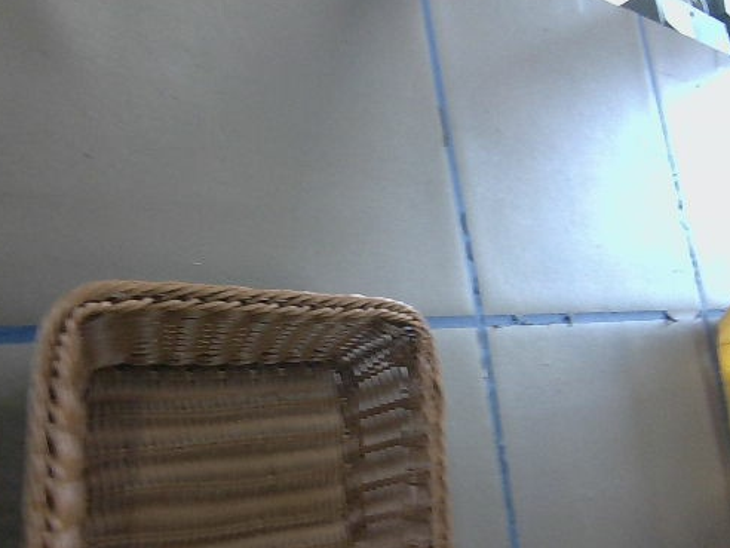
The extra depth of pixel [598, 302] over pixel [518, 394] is 112mm.
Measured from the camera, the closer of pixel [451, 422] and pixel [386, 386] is pixel [386, 386].
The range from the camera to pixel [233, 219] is 465mm.
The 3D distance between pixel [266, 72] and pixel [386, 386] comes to 250mm.
